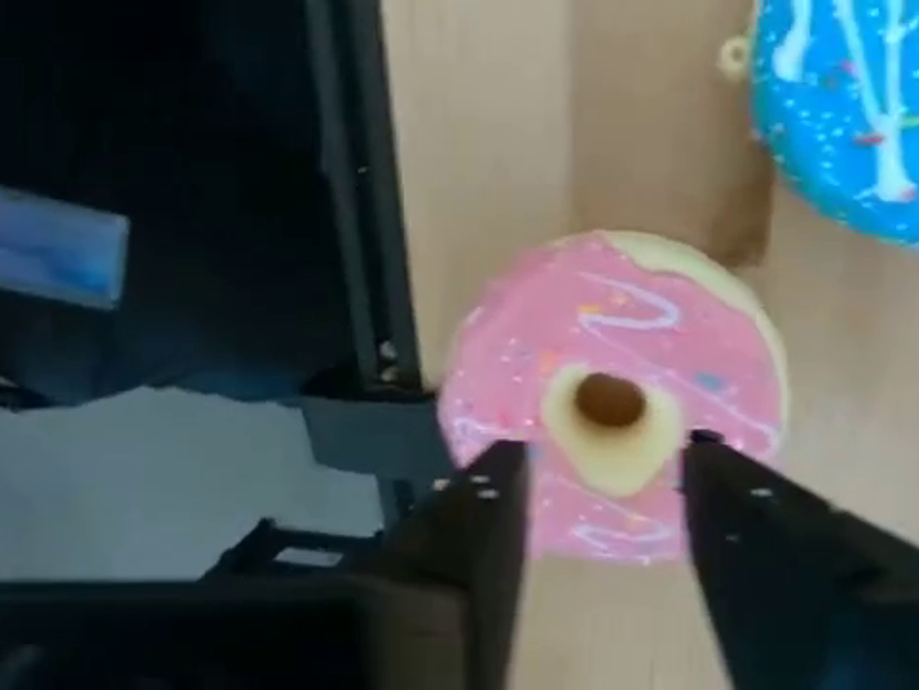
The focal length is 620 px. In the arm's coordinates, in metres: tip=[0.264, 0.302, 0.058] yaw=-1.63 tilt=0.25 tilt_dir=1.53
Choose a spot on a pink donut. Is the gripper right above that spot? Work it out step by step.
Pink donut: at (613, 391)
Going straight down, the gripper lands at: (627, 380)
Offset right in the image ≈ -0.004 m
Offset up in the image ≈ -0.009 m
Image right, in the arm's axes = (cos(yaw), sin(yaw)) = (cos(-1.63), sin(-1.63)) = (-0.059, -0.998)
Image up, in the arm's axes = (-sin(yaw), cos(yaw)) = (0.998, -0.059)
Move = offset right × image right + offset up × image up = -0.004 × (-0.059, -0.998) + (-0.009) × (0.998, -0.059) = (-0.009, 0.005) m
Goal = tip + move = (0.264, 0.302) + (-0.009, 0.005) = (0.255, 0.307) m
Distance to move = √((-0.009)² + 0.005²) = 0.010 m
Lined up (within 0.02 m)? 0.010 < 0.02, so yes
